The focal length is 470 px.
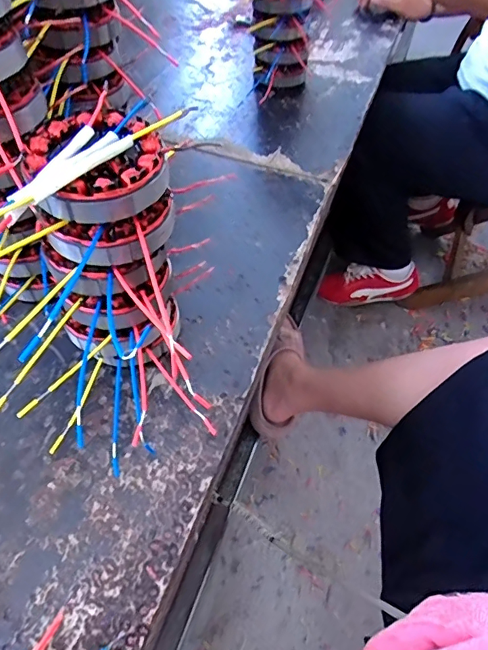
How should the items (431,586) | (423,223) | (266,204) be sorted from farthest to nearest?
(423,223)
(266,204)
(431,586)

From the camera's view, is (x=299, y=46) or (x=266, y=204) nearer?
(x=266, y=204)

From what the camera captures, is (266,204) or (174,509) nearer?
(174,509)

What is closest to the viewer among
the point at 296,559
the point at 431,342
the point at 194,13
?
the point at 296,559

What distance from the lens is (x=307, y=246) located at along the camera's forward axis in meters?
0.52

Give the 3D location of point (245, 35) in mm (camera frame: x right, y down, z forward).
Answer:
(2, -526, 863)

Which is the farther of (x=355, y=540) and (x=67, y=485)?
(x=355, y=540)

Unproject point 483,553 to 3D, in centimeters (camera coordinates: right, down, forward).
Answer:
(22.1, 21.0, 43.5)

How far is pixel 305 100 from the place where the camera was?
72.9 cm

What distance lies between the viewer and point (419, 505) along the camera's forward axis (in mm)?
574

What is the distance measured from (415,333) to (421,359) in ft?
1.82

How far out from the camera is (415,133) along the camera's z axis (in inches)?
34.29

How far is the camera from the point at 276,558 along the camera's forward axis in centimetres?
83.3

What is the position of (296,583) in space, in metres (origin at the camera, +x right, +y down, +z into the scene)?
(0.089, 0.442, 0.809)

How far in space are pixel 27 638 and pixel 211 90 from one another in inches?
28.56

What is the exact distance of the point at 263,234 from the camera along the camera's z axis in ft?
1.77

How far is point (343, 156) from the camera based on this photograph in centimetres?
62.6

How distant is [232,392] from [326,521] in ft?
1.91

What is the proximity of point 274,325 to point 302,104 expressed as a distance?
43.0cm

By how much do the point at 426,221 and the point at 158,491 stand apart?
3.756 ft

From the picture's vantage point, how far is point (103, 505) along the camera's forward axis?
34.9 centimetres

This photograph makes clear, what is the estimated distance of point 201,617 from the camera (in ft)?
2.56

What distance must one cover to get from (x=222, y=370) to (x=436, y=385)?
0.973ft
